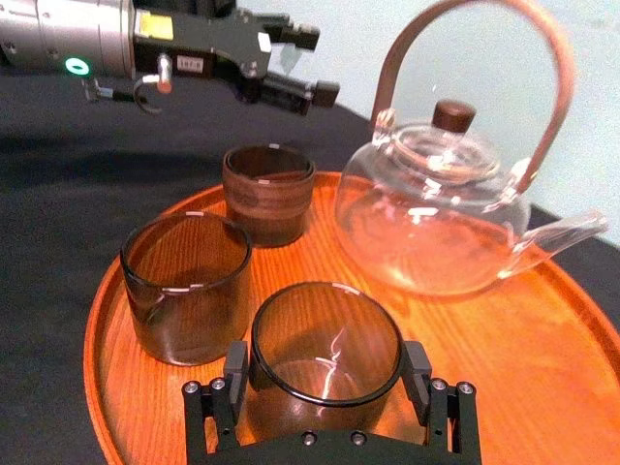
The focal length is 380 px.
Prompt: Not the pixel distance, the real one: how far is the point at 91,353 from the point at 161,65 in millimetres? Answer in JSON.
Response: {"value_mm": 195}

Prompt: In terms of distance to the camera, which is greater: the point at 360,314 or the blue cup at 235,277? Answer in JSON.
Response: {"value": null}

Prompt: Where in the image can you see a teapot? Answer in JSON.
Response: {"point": [437, 208]}

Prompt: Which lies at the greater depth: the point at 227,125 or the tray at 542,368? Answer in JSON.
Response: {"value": "point at 227,125"}

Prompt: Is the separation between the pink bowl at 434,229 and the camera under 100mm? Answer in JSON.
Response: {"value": null}

